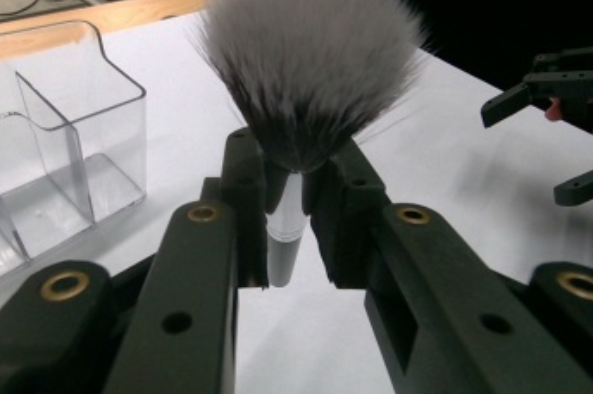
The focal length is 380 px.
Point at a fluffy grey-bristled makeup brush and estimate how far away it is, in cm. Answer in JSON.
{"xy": [307, 49], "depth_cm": 7.4}
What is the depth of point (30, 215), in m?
0.197
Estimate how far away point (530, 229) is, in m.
0.331
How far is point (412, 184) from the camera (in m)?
0.337
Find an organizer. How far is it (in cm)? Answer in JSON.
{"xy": [23, 129], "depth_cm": 15.9}
